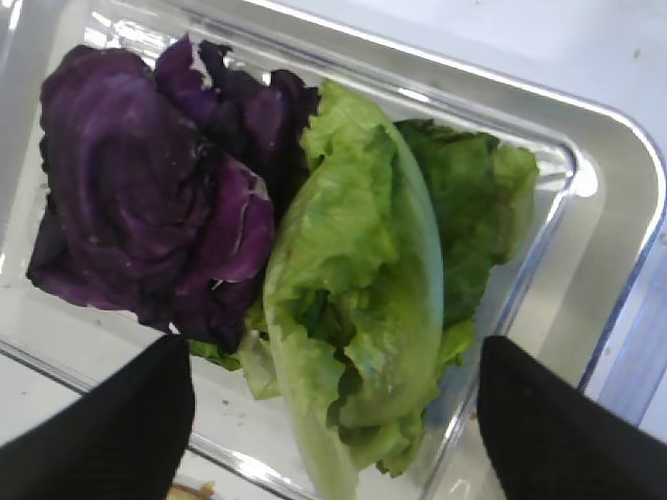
Query: The spot at pixel (417, 471): more than 100 mm from the lens or not? Answer yes or no.
Result: yes
Query: Distance of the spot at pixel (9, 216) from the lens? Reply in plain English.
Result: Depth: 237 mm.
Query: Is the spot at pixel (217, 20) nearer the camera than the spot at pixel (319, 226), or is it the reverse? Reply in plain English.
Result: The spot at pixel (319, 226), by the look of it.
Query: depth check: the spot at pixel (290, 116) beyond the spot at pixel (323, 282)? Answer yes or no.
Result: yes
